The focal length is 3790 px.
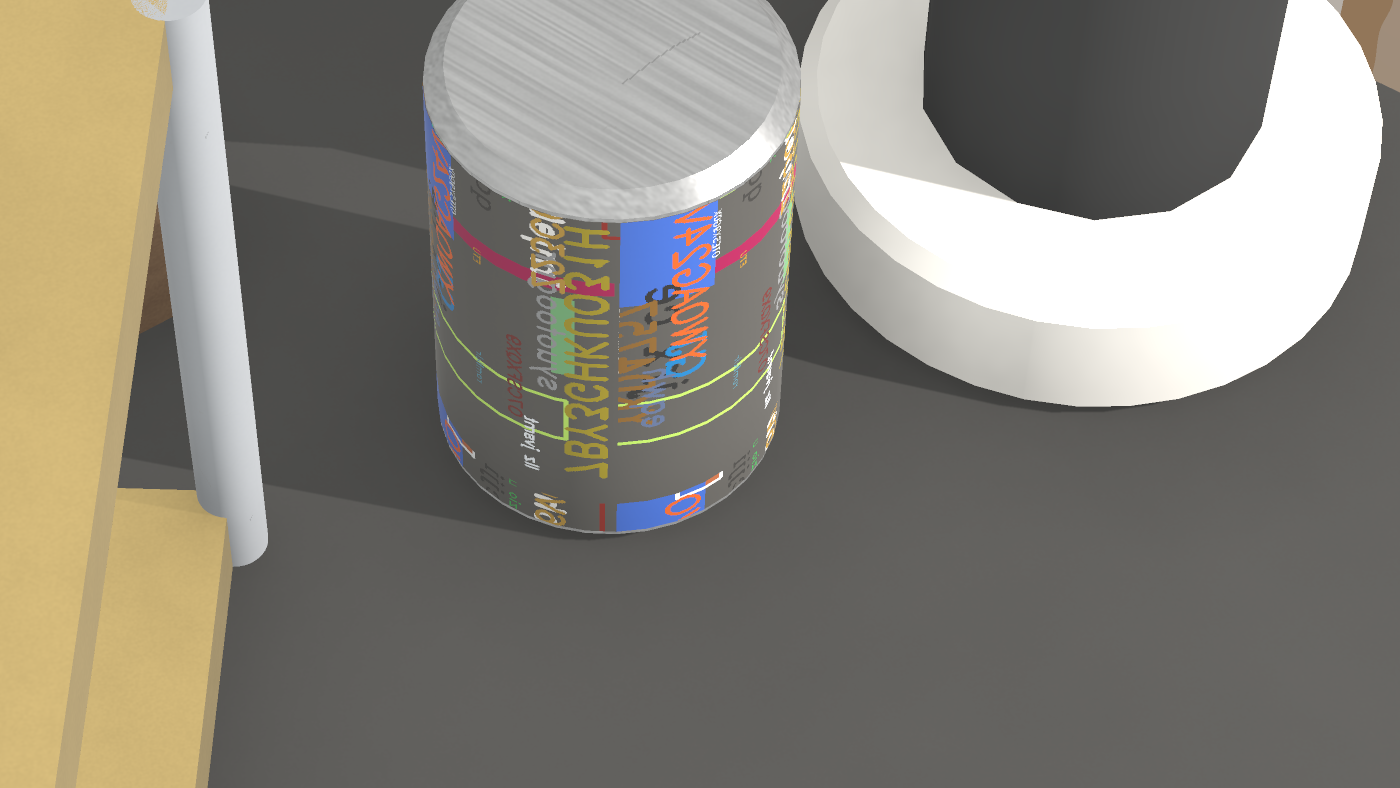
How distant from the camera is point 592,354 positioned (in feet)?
2.466

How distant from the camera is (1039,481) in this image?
816mm

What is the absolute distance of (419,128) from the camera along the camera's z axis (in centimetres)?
87.4

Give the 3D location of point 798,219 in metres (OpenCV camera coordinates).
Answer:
(0.022, -0.040, 0.860)

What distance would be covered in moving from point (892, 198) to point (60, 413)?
0.839 feet

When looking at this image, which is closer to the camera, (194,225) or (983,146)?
(194,225)

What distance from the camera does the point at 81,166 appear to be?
645mm

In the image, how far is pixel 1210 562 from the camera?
804mm

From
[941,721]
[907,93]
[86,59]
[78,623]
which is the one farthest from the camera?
[907,93]

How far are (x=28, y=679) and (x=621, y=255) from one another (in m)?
0.185

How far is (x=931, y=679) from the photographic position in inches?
30.86

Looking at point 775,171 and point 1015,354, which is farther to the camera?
point 1015,354

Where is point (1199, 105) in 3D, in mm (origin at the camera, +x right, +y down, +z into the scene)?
(105, -60, 794)

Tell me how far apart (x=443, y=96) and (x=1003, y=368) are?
153 mm

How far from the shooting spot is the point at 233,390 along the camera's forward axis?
2.466ft

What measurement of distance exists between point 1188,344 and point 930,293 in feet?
0.184

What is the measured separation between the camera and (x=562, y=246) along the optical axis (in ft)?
2.385
